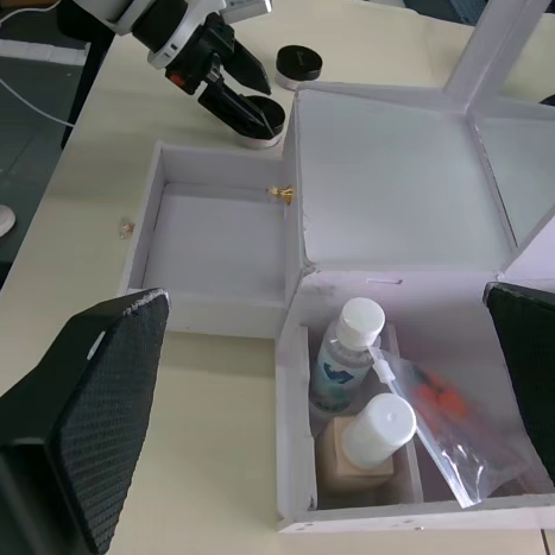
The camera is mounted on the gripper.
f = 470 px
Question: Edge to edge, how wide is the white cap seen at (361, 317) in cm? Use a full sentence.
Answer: From the image, the width of the white cap seen at (361, 317) is estimated at 2.1 cm.

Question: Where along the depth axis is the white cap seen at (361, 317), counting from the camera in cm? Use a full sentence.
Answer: From where the picture was taken, the white cap seen at (361, 317) is about 24.1 cm away.

